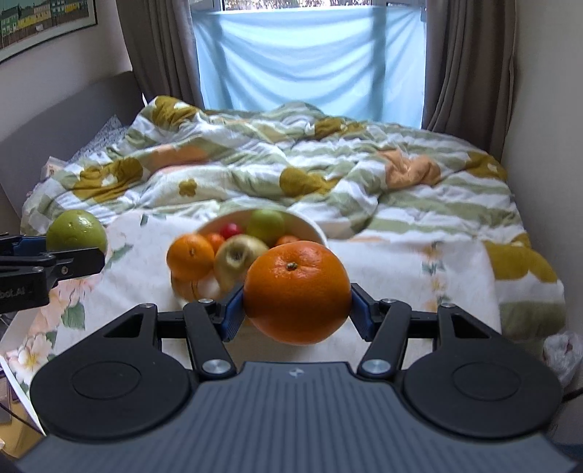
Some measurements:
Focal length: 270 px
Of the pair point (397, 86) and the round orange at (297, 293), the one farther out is point (397, 86).
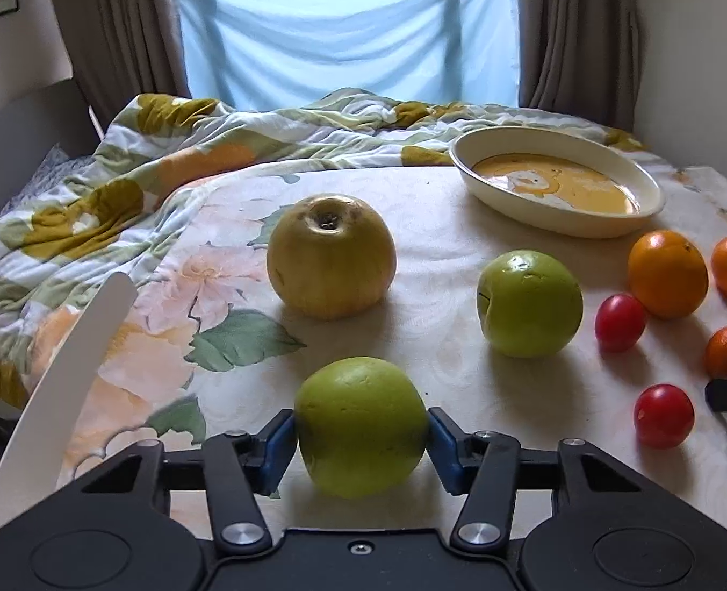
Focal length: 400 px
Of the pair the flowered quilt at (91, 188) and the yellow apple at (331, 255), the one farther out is the flowered quilt.
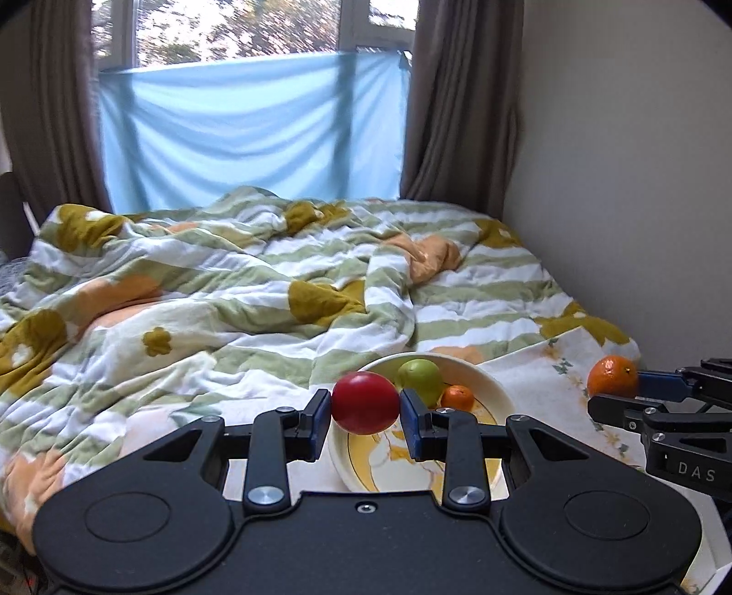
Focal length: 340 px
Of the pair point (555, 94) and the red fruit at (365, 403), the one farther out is point (555, 94).
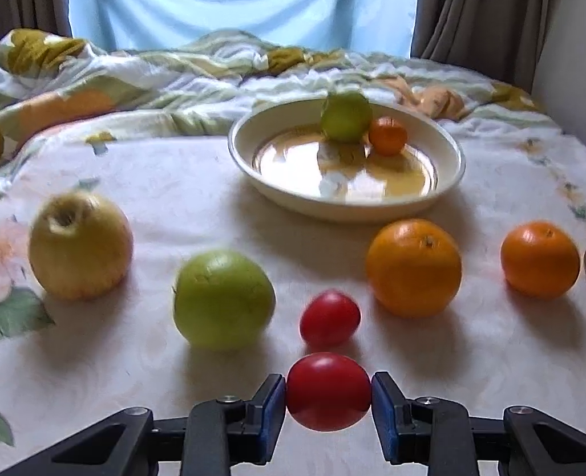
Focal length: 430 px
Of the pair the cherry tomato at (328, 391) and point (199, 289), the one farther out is point (199, 289).
